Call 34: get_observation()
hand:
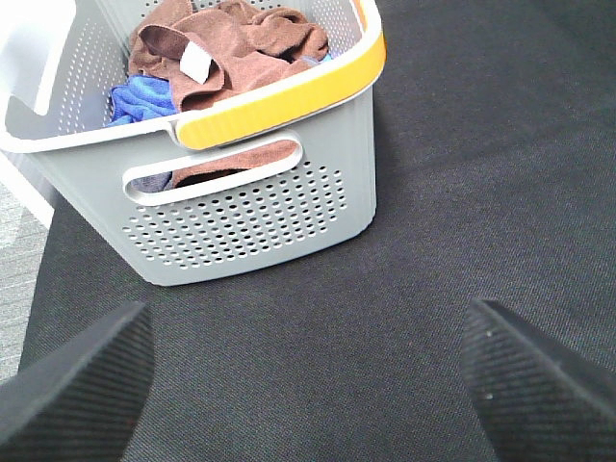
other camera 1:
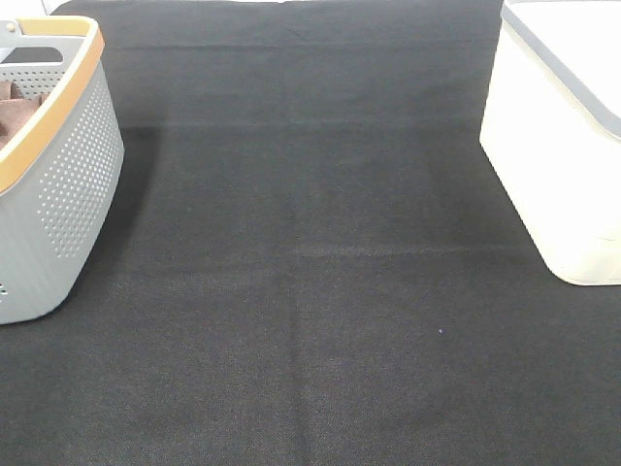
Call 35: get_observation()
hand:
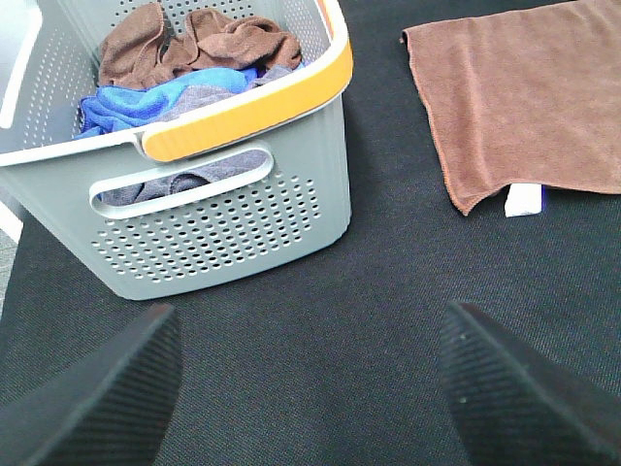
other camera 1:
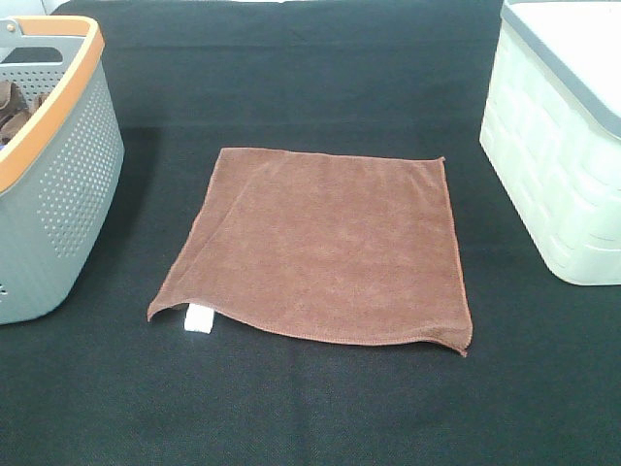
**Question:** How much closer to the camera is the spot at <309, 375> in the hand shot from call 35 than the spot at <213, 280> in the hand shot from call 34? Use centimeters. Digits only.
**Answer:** 6.8

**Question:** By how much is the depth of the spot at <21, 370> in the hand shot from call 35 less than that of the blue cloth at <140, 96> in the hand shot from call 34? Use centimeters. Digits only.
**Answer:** 8.3

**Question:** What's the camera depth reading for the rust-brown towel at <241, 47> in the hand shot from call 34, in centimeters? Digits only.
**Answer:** 52.8

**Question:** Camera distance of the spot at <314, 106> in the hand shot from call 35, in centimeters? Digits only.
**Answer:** 30.2

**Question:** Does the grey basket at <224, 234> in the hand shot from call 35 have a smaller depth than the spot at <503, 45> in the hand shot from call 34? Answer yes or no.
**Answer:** yes

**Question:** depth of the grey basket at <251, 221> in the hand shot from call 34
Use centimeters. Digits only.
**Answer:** 37.4

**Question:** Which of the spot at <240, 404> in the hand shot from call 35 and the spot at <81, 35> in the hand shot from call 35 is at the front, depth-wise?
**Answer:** spot at <240, 404> in the hand shot from call 35

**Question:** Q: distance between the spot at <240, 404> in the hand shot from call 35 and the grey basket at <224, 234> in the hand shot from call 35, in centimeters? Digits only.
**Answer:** 12.7

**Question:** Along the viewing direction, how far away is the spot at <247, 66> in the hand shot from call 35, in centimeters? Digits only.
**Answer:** 54.7

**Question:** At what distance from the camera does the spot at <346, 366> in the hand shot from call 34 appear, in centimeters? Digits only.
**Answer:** 36.2

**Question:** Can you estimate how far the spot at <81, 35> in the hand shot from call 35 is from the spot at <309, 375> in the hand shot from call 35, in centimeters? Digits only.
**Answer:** 46.3

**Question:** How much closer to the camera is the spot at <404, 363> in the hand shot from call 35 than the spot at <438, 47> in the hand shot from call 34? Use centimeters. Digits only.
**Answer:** 23.7

